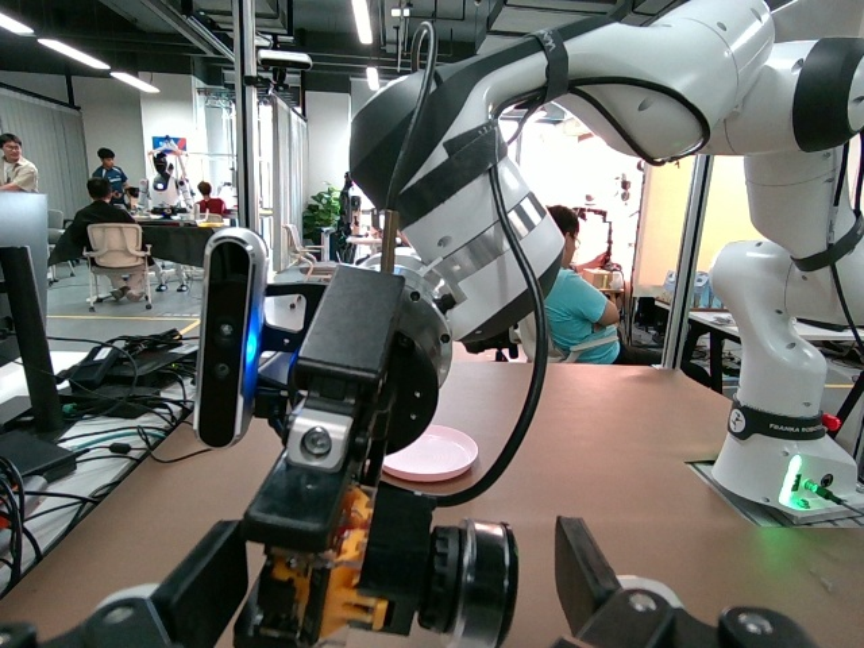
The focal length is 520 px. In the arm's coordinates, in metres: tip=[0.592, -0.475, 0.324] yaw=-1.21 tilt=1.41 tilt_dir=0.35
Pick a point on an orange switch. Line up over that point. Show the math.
Orange switch: at (324, 594)
Spot straight below the gripper: below the picture
Error right in the picture ≈ -0.024 m
Error up in the picture ≈ -0.005 m (measured parallel to the ground, though from here the point appears above the landing spot)
Picture right, in the arm's axes = (cos(yaw), sin(yaw)) = (cos(-1.21), sin(-1.21)) = (0.353, -0.936)
Picture up, in the arm's axes = (-sin(yaw), cos(yaw)) = (0.936, 0.353)
Move = error right · picture right + error up · picture up = -0.024 · (0.353, -0.936) + (-0.005) · (0.936, 0.353) = (-0.013, 0.021) m
Target = tip + move = (0.592, -0.475) + (-0.013, 0.021) = (0.579, -0.454) m
Distance to move = √((-0.013)² + 0.021²) = 0.025 m
Lined up before moving (within 0.02 m)? 0.025 ≥ 0.02, so no
